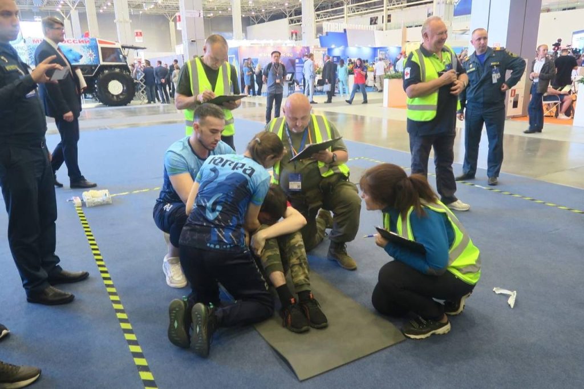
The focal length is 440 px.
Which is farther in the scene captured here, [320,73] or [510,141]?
[320,73]

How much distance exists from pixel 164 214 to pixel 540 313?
2205 millimetres

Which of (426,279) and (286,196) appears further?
(286,196)

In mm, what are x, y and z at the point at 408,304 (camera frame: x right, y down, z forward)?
(586, 552, 2188)

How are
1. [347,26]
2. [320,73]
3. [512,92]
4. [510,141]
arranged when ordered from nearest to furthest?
[510,141] < [512,92] < [320,73] < [347,26]

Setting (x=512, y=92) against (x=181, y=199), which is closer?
(x=181, y=199)

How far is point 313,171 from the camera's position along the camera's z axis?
2.97 m

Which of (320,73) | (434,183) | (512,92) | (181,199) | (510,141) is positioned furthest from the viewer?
(320,73)

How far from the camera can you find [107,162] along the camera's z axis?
21.0 ft

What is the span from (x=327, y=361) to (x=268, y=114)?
8.30 meters

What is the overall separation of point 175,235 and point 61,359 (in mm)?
876

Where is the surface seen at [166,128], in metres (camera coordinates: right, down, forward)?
(-2.81, -1.49, 9.77)

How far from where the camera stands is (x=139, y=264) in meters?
3.07

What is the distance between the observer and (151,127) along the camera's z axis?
9.91m

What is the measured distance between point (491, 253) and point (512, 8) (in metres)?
7.83

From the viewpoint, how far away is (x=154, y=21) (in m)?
36.4

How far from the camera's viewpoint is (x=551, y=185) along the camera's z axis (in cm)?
470

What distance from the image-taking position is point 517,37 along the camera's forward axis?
9.18 metres

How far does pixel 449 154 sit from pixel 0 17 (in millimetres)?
3451

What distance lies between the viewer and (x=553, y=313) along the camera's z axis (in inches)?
92.3

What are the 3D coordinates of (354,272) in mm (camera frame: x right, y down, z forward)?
(417, 523, 2904)

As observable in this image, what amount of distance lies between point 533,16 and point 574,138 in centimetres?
358

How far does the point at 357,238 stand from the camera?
3.48 metres
